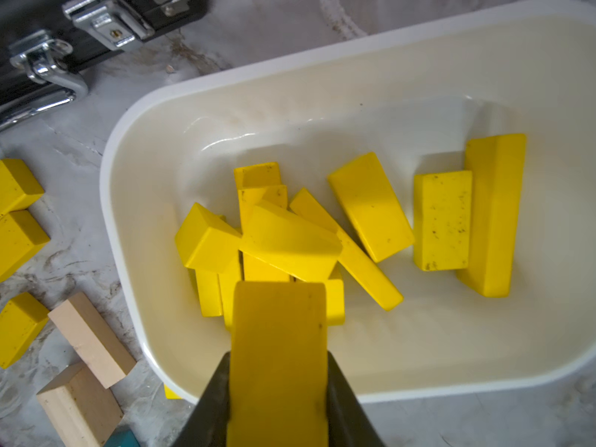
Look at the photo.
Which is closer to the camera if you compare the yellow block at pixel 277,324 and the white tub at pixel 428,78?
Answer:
the yellow block
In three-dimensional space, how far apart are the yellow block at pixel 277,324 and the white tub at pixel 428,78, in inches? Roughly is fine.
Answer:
6 inches
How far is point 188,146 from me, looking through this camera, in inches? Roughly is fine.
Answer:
6 inches
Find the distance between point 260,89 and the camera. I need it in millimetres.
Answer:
120 millimetres
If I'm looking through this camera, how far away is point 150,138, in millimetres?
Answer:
126 millimetres
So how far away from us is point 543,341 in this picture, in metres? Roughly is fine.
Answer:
0.14 metres
